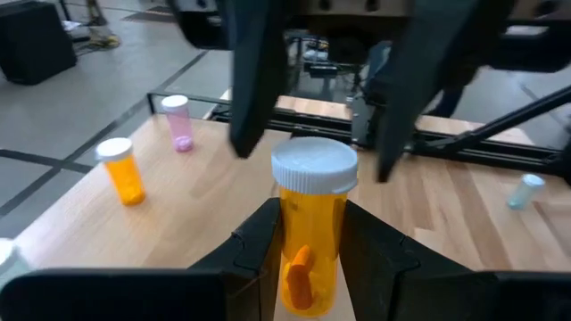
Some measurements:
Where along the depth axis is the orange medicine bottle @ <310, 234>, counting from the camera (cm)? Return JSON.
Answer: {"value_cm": 9.1}
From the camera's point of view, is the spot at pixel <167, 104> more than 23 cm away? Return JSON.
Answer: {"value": true}
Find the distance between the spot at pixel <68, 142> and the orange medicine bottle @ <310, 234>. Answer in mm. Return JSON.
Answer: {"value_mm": 2359}
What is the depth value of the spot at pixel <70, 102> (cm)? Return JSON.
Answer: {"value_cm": 232.1}
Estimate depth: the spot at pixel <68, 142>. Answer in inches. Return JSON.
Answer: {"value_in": 75.7}
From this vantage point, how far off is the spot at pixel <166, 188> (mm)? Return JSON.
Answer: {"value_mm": 294}
